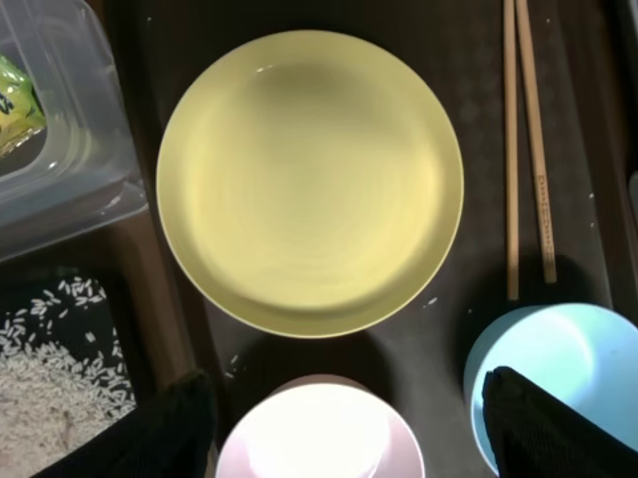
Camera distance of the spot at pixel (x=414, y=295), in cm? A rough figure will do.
26
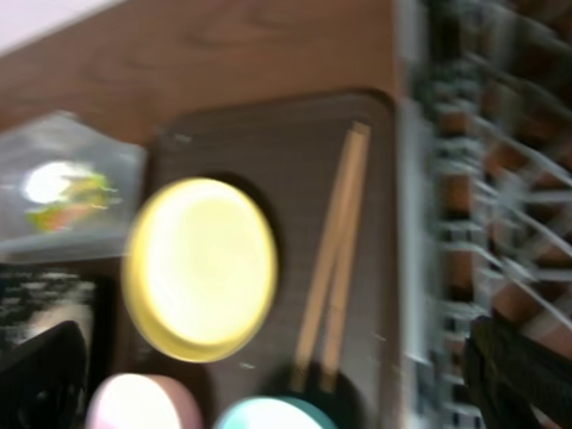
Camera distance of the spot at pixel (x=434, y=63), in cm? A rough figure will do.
33
